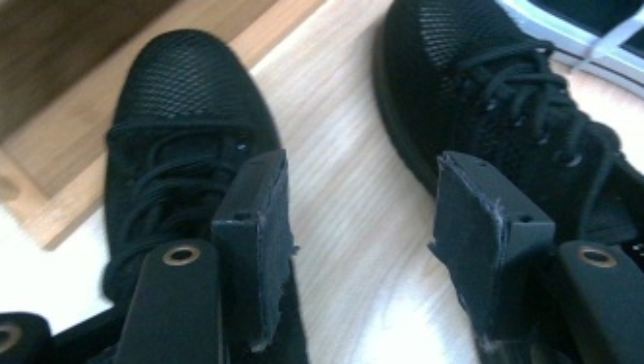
Of the two, pixel column 159, row 277 and pixel column 581, row 4, the one nearest the camera is pixel column 159, row 277.
Of the two, pixel column 579, row 308 and pixel column 416, row 4, the one nearest the camera is pixel column 579, row 308.
Pixel column 58, row 266 has a depth from the camera of 24.6 cm.
The picture puts pixel column 395, row 215 at a depth of 25.7 cm.
The camera is separated from pixel column 635, row 43 by 26.2 cm.
